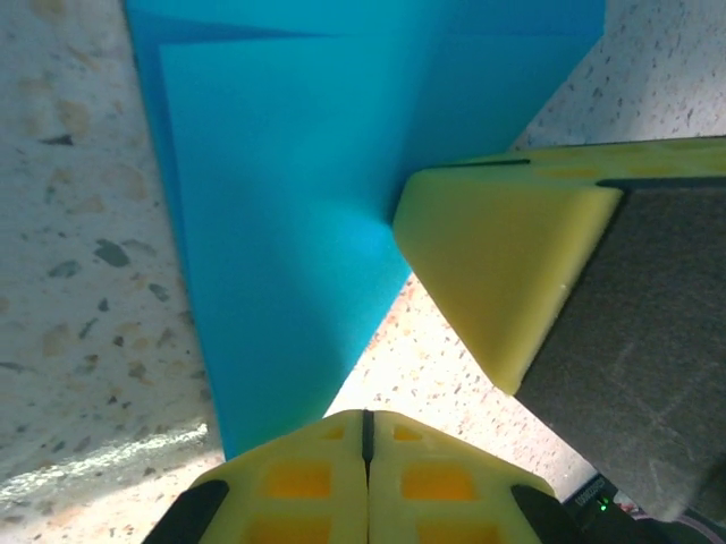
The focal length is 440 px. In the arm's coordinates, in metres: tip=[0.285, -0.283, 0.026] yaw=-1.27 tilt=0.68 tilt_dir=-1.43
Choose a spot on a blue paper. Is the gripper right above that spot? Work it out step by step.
Blue paper: pixel (290, 129)
Going straight down, the gripper lands at: (329, 390)
Offset right in the picture ~ -0.004 m
Offset up in the picture ~ 0.061 m
Picture right, in the arm's axes = (cos(yaw), sin(yaw)) = (cos(-1.27), sin(-1.27)) = (0.296, -0.955)
Picture up, in the arm's axes = (-sin(yaw), cos(yaw)) = (0.955, 0.296)
Move = offset right * picture right + offset up * picture up = -0.004 * (0.296, -0.955) + 0.061 * (0.955, 0.296) = (0.057, 0.022) m
Target = tip + move = (0.285, -0.283) + (0.057, 0.022) = (0.342, -0.261) m
Distance to move = sqrt(0.057**2 + 0.022**2) = 0.061 m
Lined up (within 0.02 m)? 0.061 >= 0.02, so no
